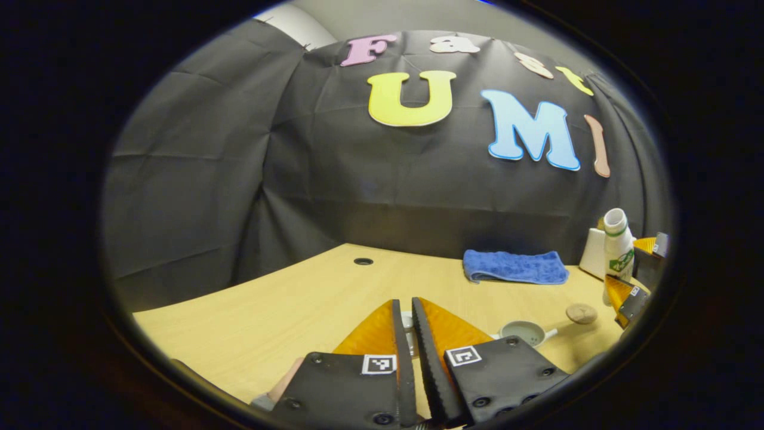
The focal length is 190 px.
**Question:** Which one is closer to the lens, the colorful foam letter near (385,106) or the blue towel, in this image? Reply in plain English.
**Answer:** I'd say the blue towel.

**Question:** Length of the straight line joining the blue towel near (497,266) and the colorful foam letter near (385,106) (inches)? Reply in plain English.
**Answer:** It comes to 28.2 inches.

